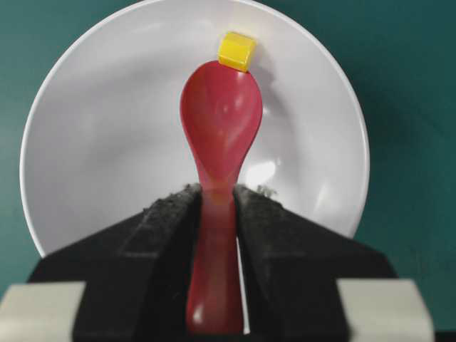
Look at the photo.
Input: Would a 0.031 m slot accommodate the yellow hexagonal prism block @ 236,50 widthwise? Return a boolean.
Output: true
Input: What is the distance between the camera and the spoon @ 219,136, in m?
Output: It's roughly 0.184 m from the lens.
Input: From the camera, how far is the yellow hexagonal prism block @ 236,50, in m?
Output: Approximately 0.198 m.
